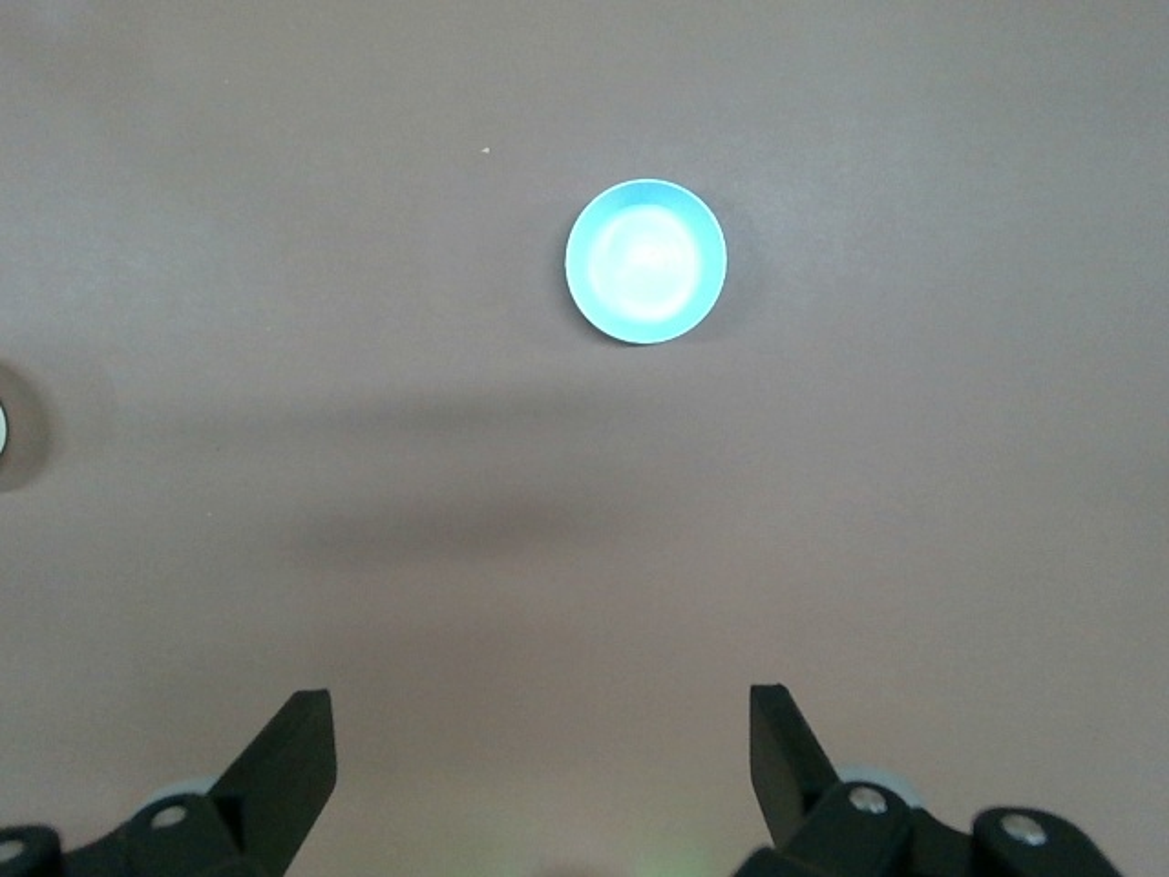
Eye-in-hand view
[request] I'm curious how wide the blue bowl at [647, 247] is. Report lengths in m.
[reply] 0.124
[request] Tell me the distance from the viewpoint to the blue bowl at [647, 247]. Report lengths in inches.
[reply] 22.2
